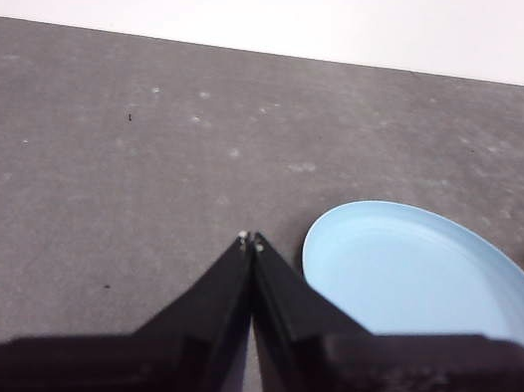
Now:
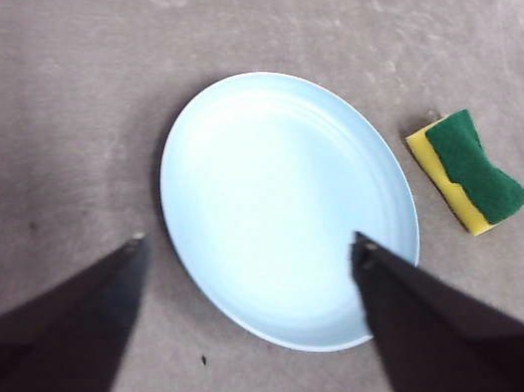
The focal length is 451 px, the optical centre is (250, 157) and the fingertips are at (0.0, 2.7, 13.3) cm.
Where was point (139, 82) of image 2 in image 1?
[283, 211]
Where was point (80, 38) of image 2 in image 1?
[242, 186]
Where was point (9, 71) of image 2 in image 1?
[197, 201]
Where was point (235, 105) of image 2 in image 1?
[357, 227]
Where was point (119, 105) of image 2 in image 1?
[269, 225]
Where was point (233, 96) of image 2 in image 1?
[355, 219]
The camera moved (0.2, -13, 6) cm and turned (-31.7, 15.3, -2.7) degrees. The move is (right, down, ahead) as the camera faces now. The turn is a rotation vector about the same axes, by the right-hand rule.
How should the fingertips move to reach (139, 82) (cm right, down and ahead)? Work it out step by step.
Match in image 1: (283, 211)
Lens distortion: small
With the camera's turn undone = (283, 211) rotated by (31.7, -15.3, 2.7) degrees = (159, -57)
Parallax in y = -57 - 82 = -139 px
Pixels from centre = -57 - 157 = -214 px
Depth = (focal length * move down - pixels from centre * move ahead) / parallax = (451 * (-13) - (-214) * 6) / (-139) = (-5863 - (-1284)) / (-139) = -4579 / (-139) = 32.9 cm
Right of the camera = (x - centre x) * depth / focal length = (139 - 250) * 32.9 / 451 = -8.1 cm
Down from the camera = (y - centre y) * depth / focal length = (82 - 157) * 32.9 / 451 = -5.5 cm
Offset = (right, down, depth) - fingertips = (-8.1, -5.5, 32.9) - (0.0, 2.7, 13.3) = (-8.1, -8.2, 19.6) cm
Is that point where the fingertips would close? no
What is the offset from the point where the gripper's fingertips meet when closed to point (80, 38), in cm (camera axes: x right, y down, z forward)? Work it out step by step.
Match in image 1: (242, 186)
Lens distortion: small
With the camera's turn undone = (242, 186) rotated by (31.7, -15.3, 2.7) degrees = (110, -94)
Parallax in y = -94 - 38 = -132 px
Pixels from centre = -94 - 157 = -251 px
Depth = (focal length * move down - pixels from centre * move ahead) / parallax = (451 * (-13) - (-251) * 6) / (-132) = (-5863 - (-1506)) / (-132) = -4357 / (-132) = 33.0 cm
Right of the camera = (x - centre x) * depth / focal length = (80 - 250) * 33.0 / 451 = -12.4 cm
Down from the camera = (y - centre y) * depth / focal length = (38 - 157) * 33.0 / 451 = -8.7 cm
Offset = (right, down, depth) - fingertips = (-12.4, -8.7, 33.0) - (0.0, 2.7, 13.3) = (-12.4, -11.4, 19.7) cm
Is that point where the fingertips would close? no
